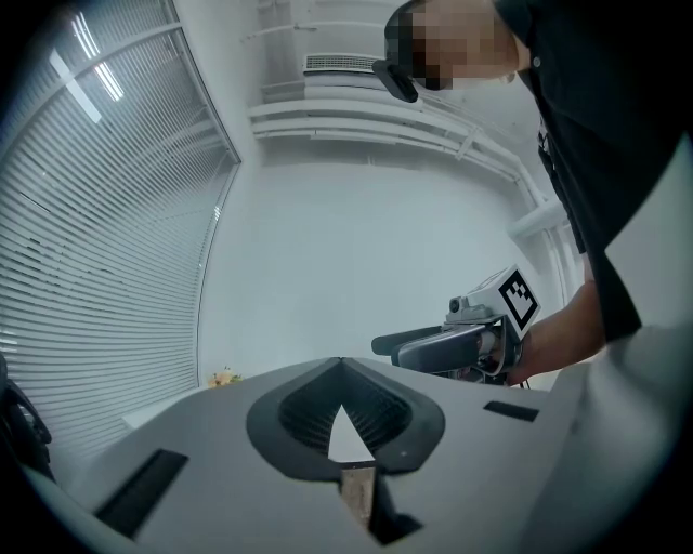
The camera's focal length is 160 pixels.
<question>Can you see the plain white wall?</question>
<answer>Yes</answer>
